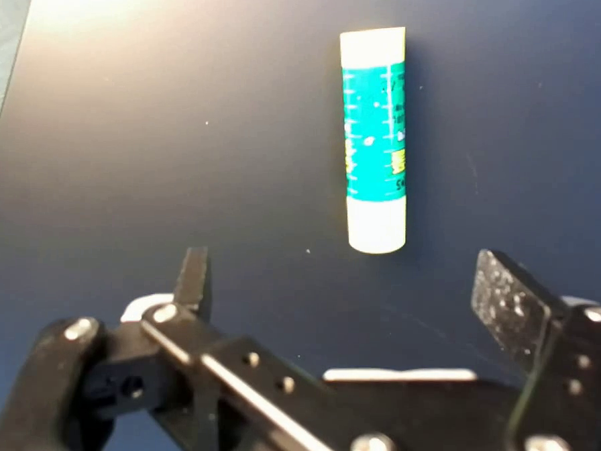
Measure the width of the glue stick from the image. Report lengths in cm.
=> 2.9 cm
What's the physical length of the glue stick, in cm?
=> 11.6 cm
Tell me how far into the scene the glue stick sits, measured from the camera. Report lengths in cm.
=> 24.2 cm
